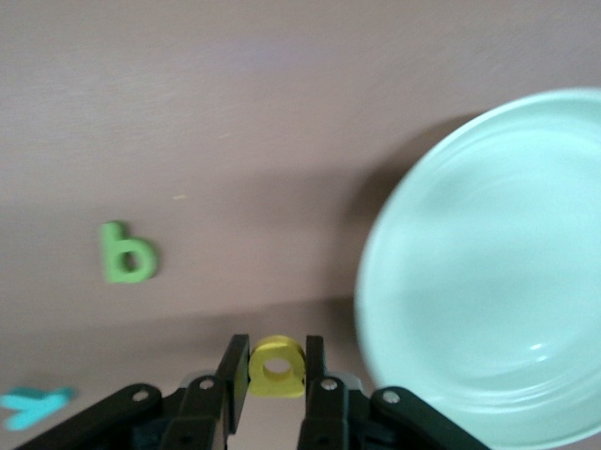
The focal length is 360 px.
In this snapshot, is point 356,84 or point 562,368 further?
point 562,368

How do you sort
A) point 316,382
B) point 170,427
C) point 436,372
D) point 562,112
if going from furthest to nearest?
1. point 436,372
2. point 562,112
3. point 316,382
4. point 170,427

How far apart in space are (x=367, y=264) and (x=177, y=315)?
0.360 ft

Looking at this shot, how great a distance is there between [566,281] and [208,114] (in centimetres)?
22.2

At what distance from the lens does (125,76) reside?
0.17 metres

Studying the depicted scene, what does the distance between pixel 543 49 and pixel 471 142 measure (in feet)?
0.21

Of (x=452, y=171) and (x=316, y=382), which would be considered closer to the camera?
(x=316, y=382)

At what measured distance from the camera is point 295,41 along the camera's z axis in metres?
0.18

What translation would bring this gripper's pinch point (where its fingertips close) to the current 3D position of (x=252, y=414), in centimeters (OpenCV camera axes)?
(-2.0, 5.6, 5.7)

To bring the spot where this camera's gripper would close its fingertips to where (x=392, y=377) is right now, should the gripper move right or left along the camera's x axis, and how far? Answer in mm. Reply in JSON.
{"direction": "right", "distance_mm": 59}

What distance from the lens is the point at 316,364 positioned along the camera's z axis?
134 millimetres

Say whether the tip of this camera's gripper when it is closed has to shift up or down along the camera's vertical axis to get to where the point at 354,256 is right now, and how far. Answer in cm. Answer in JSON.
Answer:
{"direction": "up", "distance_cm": 4.3}

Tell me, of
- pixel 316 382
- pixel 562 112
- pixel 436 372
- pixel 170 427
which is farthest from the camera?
pixel 436 372

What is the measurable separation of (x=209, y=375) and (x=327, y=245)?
0.10m

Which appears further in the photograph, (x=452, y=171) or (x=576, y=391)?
(x=576, y=391)

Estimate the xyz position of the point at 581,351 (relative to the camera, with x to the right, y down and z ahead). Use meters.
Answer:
(0.171, 0.076, 0.220)

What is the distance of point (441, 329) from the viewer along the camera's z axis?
0.691 ft

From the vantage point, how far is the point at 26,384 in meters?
0.21

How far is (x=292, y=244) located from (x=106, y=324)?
0.373ft

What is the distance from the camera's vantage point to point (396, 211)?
17.7 cm

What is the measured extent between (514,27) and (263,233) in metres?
0.17

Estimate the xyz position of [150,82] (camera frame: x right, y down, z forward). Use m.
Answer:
(-0.074, -0.071, 0.176)

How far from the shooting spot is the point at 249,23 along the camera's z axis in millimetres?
174

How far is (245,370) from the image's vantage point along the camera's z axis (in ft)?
0.49

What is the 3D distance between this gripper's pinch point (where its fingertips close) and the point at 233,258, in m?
0.06

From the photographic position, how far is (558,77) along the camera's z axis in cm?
19.0

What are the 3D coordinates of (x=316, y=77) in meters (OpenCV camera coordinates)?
(0.007, -0.075, 0.181)
